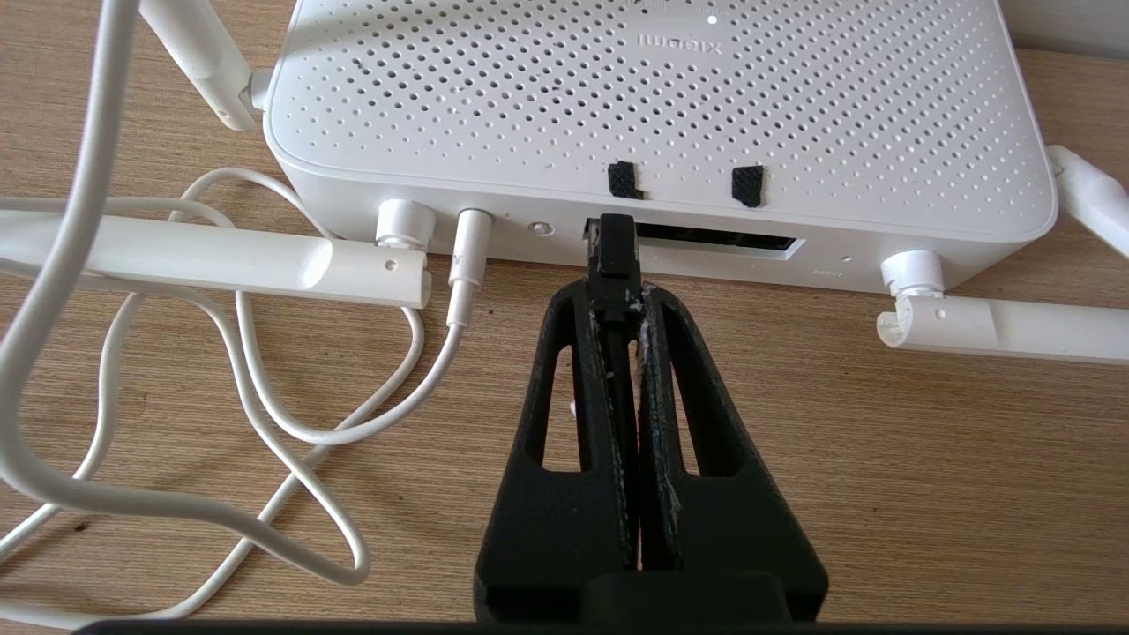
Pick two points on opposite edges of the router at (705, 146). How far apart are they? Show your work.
Real size ≈ 19.6 cm
Edge pixels: (269, 146), (1044, 146)
Apparent size = 1044 - 269 = 775 px
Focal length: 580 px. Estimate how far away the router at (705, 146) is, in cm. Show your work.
Distance from the camera = focal length × real size / apparent size = 580 × 19.6 / 775 = 14.7 cm
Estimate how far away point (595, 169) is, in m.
0.135
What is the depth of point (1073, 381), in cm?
16.6
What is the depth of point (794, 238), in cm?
14.3
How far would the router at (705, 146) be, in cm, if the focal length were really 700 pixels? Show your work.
Distance from the camera = focal length × real size / apparent size = 700 × 19.6 / 775 = 17.7 cm
